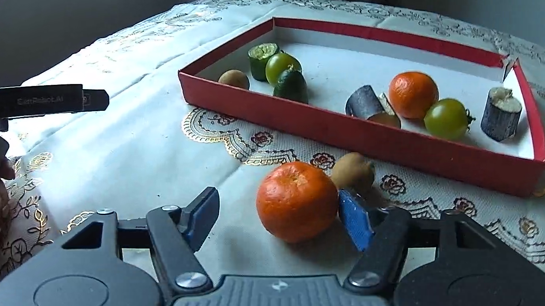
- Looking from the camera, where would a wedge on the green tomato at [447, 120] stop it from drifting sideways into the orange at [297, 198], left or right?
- Left.
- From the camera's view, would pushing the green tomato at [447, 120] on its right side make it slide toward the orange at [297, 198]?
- Yes.
